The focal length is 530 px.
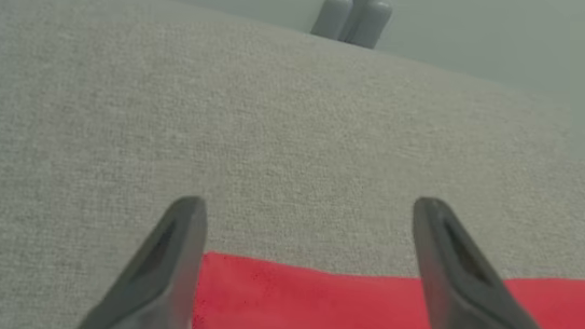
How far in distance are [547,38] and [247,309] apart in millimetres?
823

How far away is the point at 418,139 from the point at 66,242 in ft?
0.73

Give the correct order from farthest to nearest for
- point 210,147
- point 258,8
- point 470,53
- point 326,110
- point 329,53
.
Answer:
point 470,53 > point 258,8 > point 329,53 > point 326,110 > point 210,147

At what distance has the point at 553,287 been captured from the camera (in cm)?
27.4

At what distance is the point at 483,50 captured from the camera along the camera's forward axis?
846 mm

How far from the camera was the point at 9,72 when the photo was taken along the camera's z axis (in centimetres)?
25.7

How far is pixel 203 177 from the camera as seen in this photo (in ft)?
0.83

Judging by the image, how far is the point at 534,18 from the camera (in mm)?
813

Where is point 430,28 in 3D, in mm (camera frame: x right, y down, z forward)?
(207, -203, 794)

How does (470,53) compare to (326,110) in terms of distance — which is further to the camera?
(470,53)

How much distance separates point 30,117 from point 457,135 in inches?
10.43

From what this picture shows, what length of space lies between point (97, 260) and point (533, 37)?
2.689 feet

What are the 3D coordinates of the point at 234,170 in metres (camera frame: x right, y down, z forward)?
(-0.029, 0.003, 0.265)

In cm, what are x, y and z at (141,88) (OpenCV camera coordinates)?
(-8.0, -4.0, 28.2)

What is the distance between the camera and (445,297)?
84 millimetres

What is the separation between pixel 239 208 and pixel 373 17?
57.7 cm

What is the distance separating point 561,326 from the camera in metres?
0.26

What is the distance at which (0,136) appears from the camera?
230 millimetres

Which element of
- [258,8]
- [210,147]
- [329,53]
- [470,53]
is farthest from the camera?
[470,53]

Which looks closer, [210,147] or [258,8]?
[210,147]

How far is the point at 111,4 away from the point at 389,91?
0.19 meters

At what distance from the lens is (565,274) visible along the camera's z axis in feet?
1.00

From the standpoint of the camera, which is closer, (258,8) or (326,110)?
(326,110)
